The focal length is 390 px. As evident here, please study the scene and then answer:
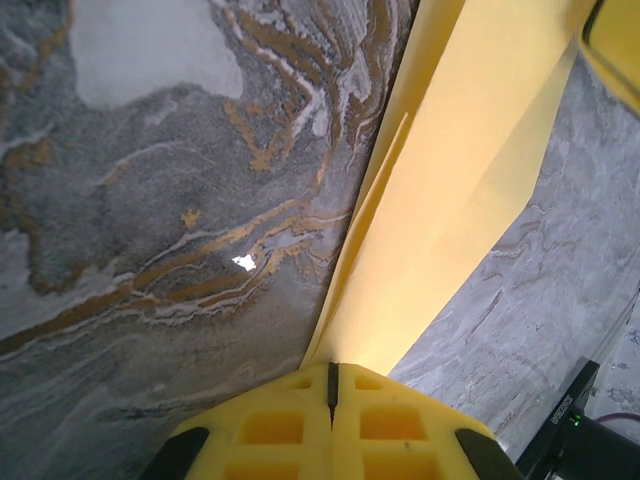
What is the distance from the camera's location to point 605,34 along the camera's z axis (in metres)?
0.088

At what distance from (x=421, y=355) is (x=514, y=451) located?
0.767 ft

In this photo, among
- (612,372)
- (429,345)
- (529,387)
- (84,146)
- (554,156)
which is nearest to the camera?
(84,146)

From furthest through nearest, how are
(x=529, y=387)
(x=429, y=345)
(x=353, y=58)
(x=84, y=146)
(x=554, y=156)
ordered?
(x=529, y=387) → (x=554, y=156) → (x=429, y=345) → (x=353, y=58) → (x=84, y=146)

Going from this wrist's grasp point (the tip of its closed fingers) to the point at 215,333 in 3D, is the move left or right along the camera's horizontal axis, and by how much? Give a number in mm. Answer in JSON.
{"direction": "left", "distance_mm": 20}

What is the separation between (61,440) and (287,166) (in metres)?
0.053

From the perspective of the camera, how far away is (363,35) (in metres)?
0.070

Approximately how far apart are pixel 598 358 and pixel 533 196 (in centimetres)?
42.3

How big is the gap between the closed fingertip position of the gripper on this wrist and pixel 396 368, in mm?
33

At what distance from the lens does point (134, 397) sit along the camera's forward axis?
2.41 inches

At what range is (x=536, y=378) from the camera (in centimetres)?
26.4

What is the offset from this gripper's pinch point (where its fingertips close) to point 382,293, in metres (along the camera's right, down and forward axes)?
(0.013, -0.022, 0.007)

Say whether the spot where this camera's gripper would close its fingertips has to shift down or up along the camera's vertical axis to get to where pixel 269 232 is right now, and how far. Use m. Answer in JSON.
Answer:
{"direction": "up", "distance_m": 0.036}

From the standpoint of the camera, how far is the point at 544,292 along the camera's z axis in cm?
20.8

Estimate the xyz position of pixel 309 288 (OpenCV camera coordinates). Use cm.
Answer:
(-0.3, 1.0, 8.1)

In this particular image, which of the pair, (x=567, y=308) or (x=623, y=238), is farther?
(x=623, y=238)

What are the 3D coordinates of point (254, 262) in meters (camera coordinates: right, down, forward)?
(-0.012, 0.004, 0.069)

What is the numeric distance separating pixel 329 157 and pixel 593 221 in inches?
9.04

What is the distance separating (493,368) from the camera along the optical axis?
187 millimetres

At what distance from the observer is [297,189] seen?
0.071m

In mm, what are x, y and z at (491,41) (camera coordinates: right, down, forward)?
(40, -48, 94)

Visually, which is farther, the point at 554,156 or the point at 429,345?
the point at 554,156

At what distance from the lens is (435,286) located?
118mm

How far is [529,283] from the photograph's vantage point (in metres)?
0.184

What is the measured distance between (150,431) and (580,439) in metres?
0.412

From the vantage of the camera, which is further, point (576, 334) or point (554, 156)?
point (576, 334)

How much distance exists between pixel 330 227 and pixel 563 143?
0.129 meters
